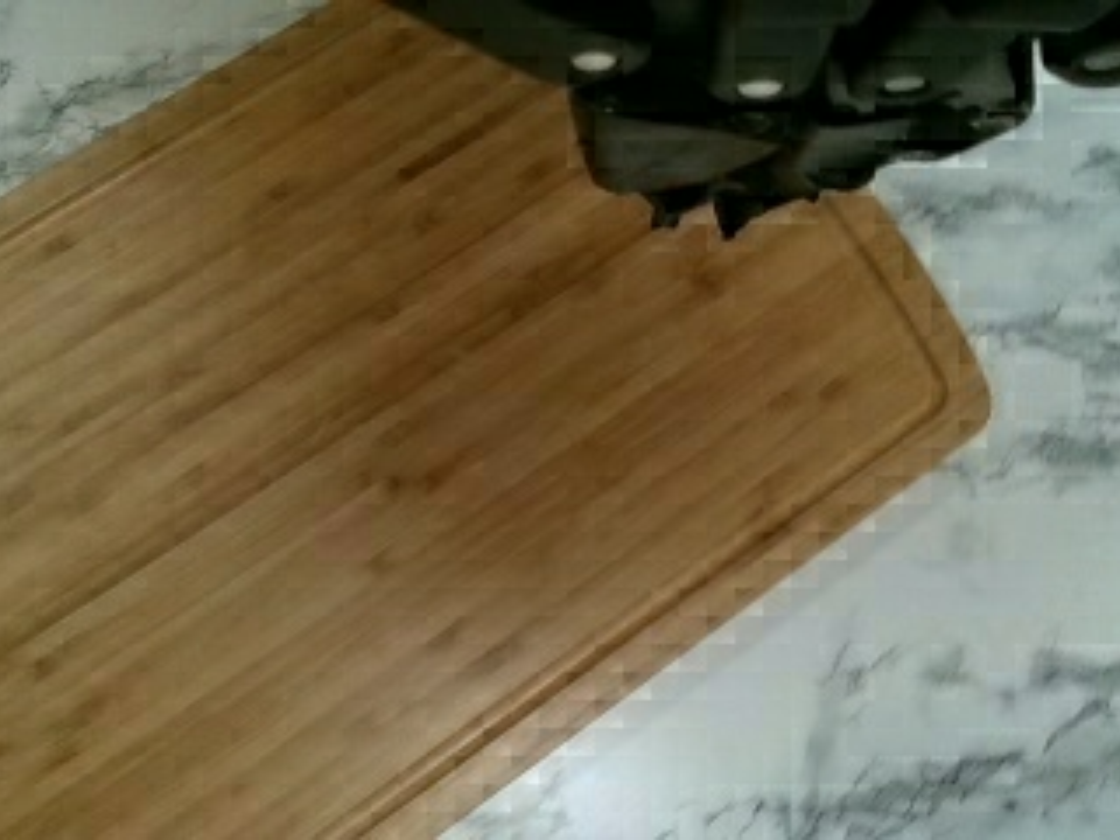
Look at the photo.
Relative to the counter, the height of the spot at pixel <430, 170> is 0.016 metres.
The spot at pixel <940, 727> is 0.000 metres above the counter.
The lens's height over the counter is 0.405 metres.
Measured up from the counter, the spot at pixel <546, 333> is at 0.015 metres.
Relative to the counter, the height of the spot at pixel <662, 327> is 0.016 metres.
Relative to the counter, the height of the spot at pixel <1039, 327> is 0.000 metres.
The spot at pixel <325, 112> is 0.016 metres above the counter.
